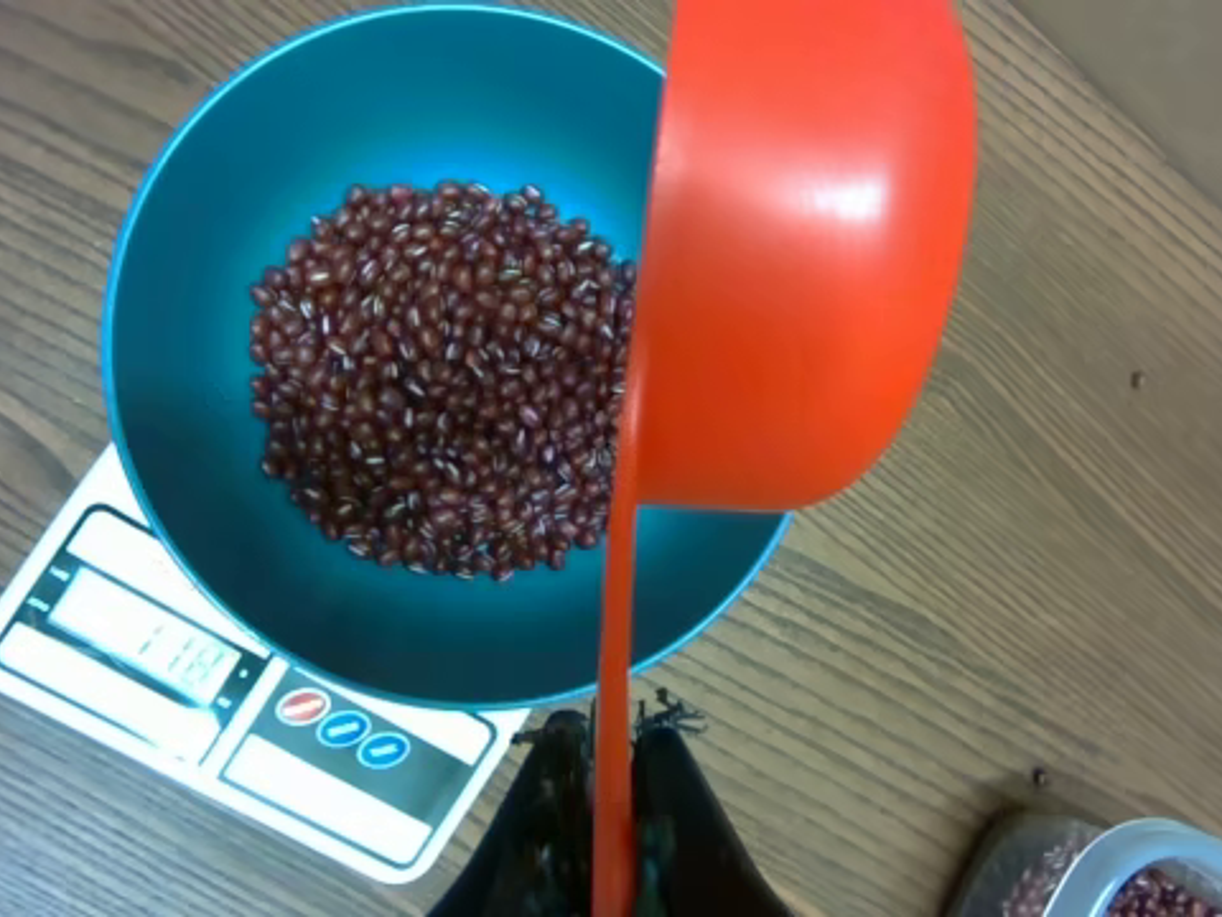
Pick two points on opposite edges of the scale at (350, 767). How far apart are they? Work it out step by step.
Physical size ~ 15.2 cm
Edges: (32, 553), (457, 825)
Size in pixels = sqrt((457 - 32)**2 + (825 - 553)**2) = 505 px
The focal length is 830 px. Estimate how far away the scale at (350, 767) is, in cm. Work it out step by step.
Distance = focal length * physical size / size in pixels = 830 * 15.2 / 505 = 25.0 cm
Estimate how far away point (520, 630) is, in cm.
22.8
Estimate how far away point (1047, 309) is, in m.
0.363
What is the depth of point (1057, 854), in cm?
29.8
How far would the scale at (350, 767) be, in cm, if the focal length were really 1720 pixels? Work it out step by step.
Distance = focal length * physical size / size in pixels = 1720 * 15.2 / 505 = 51.8 cm
